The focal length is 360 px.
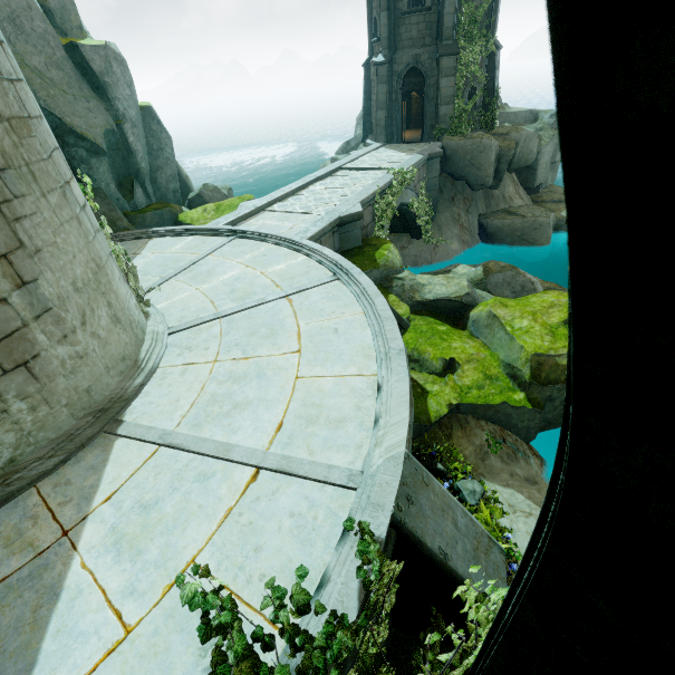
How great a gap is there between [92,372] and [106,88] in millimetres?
12058

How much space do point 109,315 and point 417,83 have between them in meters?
20.8

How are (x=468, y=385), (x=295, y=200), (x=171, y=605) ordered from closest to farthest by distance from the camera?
(x=171, y=605), (x=468, y=385), (x=295, y=200)

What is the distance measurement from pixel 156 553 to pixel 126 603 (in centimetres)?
43

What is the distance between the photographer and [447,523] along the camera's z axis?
4086 mm

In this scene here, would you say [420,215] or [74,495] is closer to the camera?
[74,495]

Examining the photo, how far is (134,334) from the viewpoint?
6088mm

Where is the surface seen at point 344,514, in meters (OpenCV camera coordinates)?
(0.07, 1.85, 3.69)

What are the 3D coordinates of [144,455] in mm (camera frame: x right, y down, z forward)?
(-2479, 1524, 4583)

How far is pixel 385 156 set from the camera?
1826 cm

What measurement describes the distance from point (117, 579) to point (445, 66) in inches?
910

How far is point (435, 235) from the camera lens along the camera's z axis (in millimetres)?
19708

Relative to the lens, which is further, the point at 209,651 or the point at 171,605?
the point at 171,605

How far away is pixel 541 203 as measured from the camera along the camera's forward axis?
22.4 metres

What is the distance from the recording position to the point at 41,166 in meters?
4.53

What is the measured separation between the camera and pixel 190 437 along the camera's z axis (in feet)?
15.4

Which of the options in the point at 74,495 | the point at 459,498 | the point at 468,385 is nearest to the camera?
the point at 74,495

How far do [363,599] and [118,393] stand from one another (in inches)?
177

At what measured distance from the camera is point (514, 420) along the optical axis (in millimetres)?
8600

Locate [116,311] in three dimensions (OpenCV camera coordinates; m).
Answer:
(-3.48, -0.40, 5.65)

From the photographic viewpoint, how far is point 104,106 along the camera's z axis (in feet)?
40.2

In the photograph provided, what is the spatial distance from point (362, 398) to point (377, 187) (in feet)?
34.4
